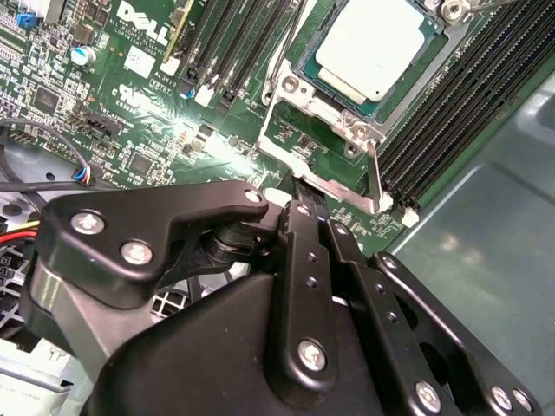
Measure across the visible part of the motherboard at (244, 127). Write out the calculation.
Actual size ≈ 25.2 cm
Edge pixels: (51, 127), (498, 127)
Size in the image = 498 - 51 = 447 px
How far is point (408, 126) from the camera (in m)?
0.190
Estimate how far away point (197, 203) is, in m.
0.098
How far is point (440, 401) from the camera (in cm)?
6.8
